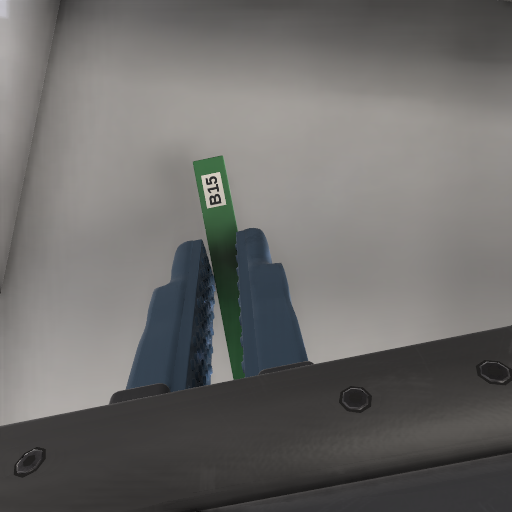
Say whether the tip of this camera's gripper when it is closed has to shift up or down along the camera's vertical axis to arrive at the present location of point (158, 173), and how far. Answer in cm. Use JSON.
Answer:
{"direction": "up", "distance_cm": 5.5}

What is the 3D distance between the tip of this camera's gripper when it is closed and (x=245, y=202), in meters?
0.106

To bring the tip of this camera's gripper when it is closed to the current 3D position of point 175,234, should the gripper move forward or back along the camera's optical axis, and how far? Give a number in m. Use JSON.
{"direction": "forward", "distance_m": 0.101}

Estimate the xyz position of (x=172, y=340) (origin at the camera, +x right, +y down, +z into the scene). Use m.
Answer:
(-0.021, 0.021, 0.097)

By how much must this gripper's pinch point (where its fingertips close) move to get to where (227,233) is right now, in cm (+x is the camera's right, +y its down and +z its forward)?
(0.1, -0.9, 0.6)

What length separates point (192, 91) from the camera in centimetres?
26.1

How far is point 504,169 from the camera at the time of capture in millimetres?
246

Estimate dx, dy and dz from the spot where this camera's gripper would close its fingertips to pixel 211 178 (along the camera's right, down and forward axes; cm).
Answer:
(-0.6, -3.2, 0.8)

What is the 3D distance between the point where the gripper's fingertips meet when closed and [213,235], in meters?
0.012

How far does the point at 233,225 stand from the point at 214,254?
14 millimetres

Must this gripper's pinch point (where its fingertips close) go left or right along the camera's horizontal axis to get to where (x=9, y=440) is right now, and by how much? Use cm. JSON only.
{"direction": "left", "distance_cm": 2.8}

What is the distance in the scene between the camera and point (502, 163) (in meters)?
0.246

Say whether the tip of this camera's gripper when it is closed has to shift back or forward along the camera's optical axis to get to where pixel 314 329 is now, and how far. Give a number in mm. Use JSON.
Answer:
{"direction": "forward", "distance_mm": 91}

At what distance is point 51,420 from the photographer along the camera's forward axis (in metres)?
0.066

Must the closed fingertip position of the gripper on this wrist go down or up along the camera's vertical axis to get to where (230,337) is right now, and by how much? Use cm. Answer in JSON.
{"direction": "down", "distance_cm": 3.2}

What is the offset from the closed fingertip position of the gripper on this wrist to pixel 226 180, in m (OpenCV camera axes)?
(0.000, -0.031, 0.008)

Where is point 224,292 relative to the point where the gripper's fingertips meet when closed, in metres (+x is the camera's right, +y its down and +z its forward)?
(0.000, 0.014, 0.004)

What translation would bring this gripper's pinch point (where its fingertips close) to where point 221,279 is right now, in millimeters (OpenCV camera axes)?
(-2, 9, 4)

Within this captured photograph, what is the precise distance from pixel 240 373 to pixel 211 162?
86 millimetres
